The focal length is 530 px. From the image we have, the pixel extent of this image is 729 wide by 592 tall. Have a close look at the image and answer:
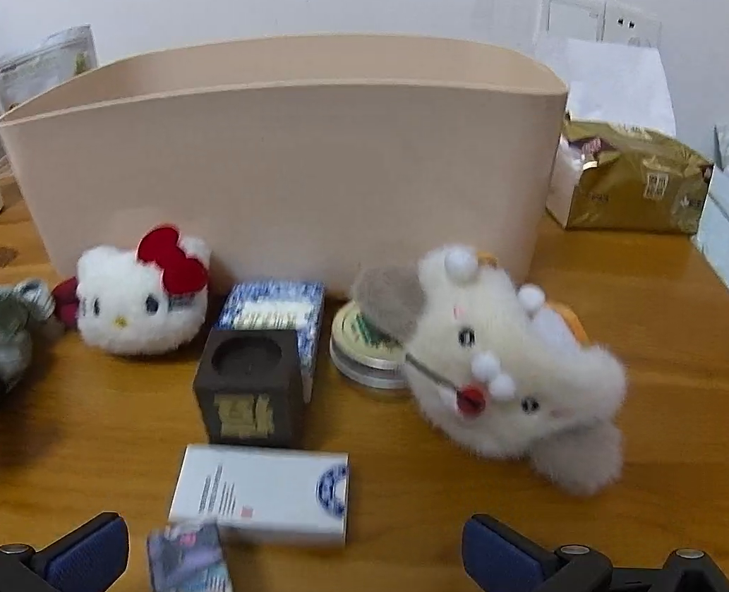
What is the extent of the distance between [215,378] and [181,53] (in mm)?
311

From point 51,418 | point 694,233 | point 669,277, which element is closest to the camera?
point 51,418

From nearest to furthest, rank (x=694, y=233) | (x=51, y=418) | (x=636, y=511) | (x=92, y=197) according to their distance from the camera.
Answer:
1. (x=636, y=511)
2. (x=51, y=418)
3. (x=92, y=197)
4. (x=694, y=233)

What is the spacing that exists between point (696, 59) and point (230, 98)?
2.320ft

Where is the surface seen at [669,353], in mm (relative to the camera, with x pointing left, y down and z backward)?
(-165, 23, -250)

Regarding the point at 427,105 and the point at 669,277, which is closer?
the point at 427,105

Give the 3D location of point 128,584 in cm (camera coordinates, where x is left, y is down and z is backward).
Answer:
(7.7, 9.4, -14.2)

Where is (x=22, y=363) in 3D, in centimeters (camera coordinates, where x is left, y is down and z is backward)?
(16.4, 2.6, -21.4)

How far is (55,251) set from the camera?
0.255 m

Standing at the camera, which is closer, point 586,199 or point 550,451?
point 550,451

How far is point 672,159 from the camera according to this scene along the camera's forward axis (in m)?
0.336

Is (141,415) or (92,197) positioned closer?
(141,415)

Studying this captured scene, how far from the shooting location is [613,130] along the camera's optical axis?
34.9 cm

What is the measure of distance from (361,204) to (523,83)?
0.166 metres

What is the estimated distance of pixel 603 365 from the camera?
17.6 centimetres

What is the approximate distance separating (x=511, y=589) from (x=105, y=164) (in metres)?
0.227

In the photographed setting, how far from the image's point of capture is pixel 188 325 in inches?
8.58

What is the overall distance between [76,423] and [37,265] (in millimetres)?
178

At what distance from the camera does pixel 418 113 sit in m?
0.198

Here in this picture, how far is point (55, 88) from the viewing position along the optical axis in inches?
11.09

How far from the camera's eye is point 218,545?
136 millimetres

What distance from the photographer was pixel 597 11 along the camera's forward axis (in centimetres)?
56.8

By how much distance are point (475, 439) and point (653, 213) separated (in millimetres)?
273
